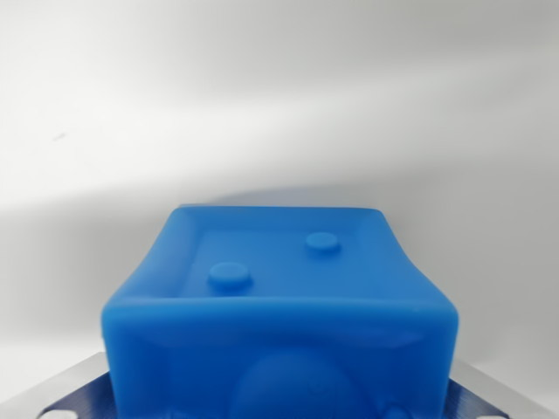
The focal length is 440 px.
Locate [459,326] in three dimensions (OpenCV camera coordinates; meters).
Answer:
(0.047, 0.031, 0.121)

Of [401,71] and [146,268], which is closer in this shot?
[146,268]

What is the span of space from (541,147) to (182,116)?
0.282 feet

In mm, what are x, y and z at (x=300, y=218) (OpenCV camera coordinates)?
(3, 2, 102)

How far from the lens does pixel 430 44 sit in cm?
10.0

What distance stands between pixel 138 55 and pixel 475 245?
94 millimetres

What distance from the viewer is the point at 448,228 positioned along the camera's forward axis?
113 mm

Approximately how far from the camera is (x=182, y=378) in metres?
0.074

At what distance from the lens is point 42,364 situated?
0.412 ft

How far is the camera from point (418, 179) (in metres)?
0.109

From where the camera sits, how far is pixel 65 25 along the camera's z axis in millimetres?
99

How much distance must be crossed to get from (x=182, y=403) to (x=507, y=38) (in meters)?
0.101

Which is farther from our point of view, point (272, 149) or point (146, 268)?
point (272, 149)

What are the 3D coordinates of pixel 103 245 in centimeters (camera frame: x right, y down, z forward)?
(-4.7, 0.9, 11.5)

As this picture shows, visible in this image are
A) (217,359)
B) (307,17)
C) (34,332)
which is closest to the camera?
(217,359)

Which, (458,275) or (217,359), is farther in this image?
(458,275)

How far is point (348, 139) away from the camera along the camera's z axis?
0.348 feet

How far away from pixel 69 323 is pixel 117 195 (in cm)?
4.0

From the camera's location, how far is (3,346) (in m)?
0.124

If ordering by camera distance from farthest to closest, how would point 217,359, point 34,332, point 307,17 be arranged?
point 34,332 > point 307,17 > point 217,359

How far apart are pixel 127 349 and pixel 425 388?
5.1 centimetres

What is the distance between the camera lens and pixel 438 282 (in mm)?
117

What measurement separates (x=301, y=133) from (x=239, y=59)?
0.022m
